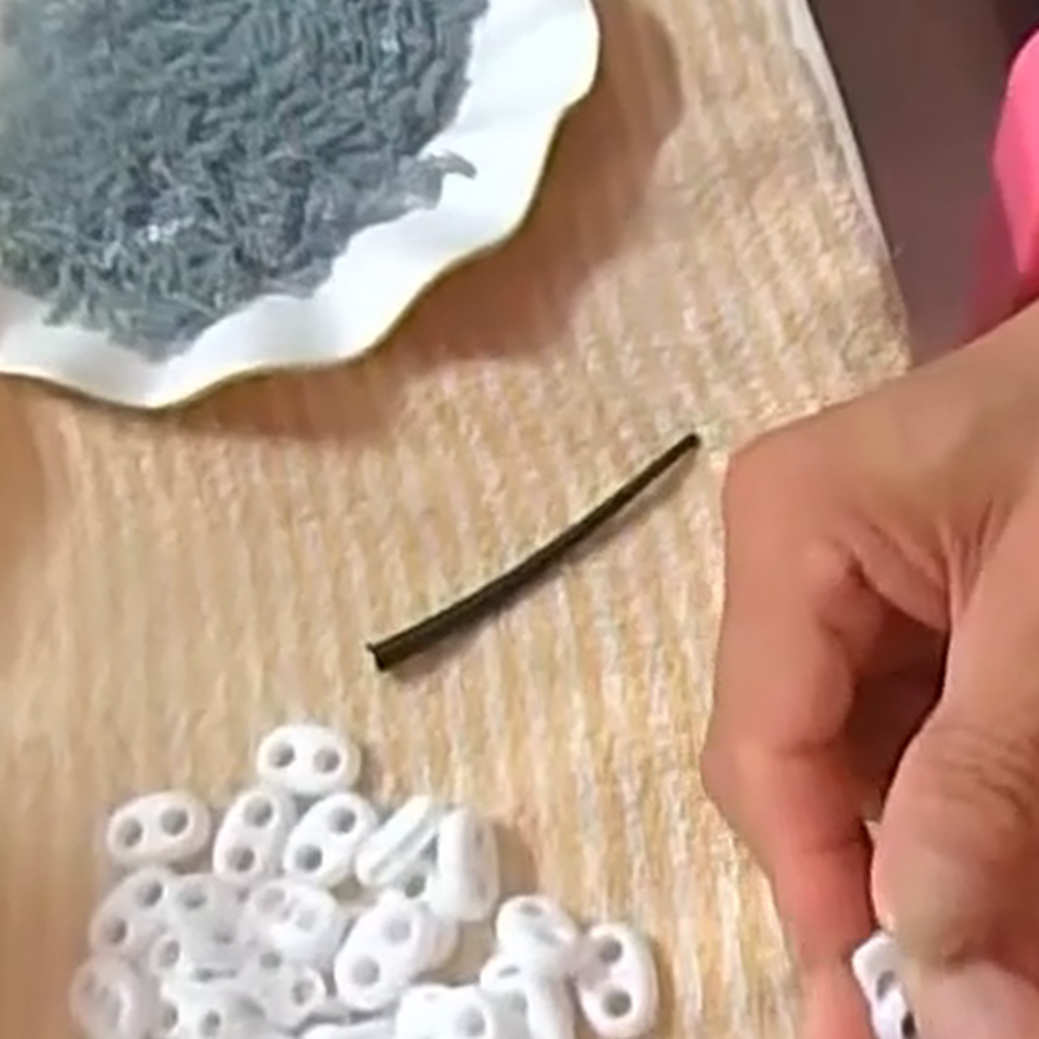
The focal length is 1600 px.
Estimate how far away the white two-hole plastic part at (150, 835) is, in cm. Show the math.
Endpoints: (102, 832), (211, 831)
Actual size ~ 2.3 cm
Size in the image = sqrt((211 - 102)**2 + (832 - 831)**2) = 109 px
Depth = focal length * actual size / size in the image = 1600 * 2.3 / 109 = 33.8 cm
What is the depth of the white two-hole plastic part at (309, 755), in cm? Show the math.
Endpoints: (254, 760), (364, 759)
Actual size ~ 2.3 cm
Size in the image = sqrt((364 - 254)**2 + (760 - 759)**2) = 110 px
Depth = focal length * actual size / size in the image = 1600 * 2.3 / 110 = 33.5 cm
